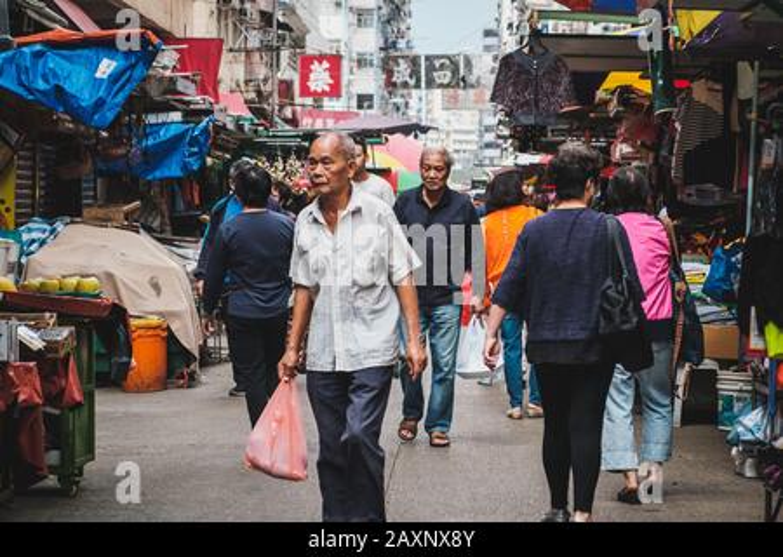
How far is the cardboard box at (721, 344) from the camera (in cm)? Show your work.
Edges: (721, 323), (721, 359)
Real size: about 28.3 cm
Apparent size = 359 - 323 = 36 px
Focal length: about 1260 px
Distance = focal length * real size / apparent size = 1260 * 28.3 / 36 = 990.5 cm
